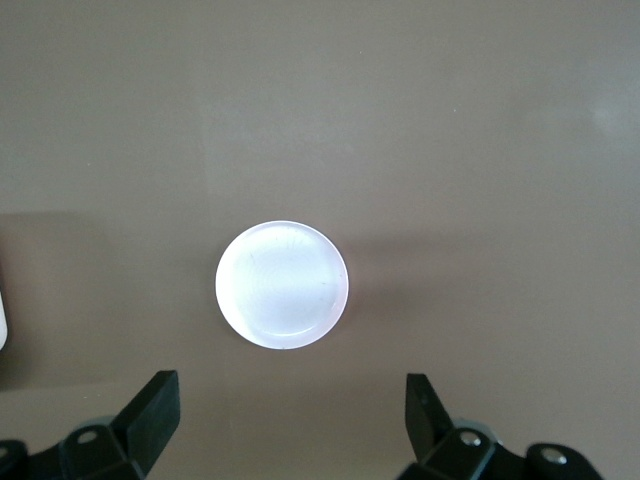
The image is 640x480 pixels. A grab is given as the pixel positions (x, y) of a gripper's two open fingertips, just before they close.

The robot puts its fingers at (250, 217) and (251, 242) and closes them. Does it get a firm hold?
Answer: No

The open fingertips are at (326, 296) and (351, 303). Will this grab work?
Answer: Yes

